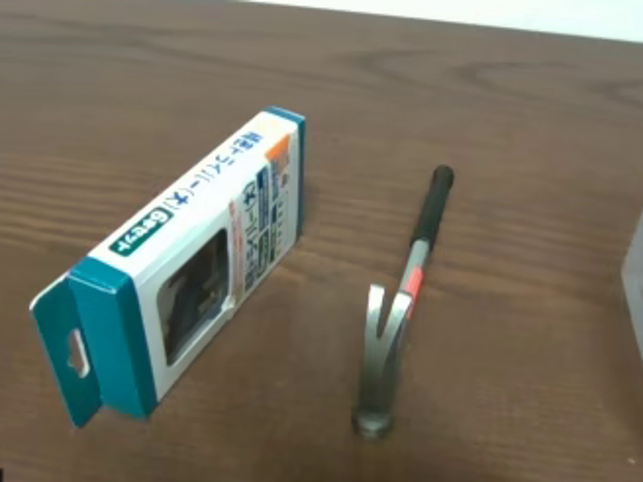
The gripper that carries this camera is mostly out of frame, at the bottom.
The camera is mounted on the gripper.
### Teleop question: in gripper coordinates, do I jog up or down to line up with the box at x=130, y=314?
down

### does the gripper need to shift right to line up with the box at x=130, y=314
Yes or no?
no

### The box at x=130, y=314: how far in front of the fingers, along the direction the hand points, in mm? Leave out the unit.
118

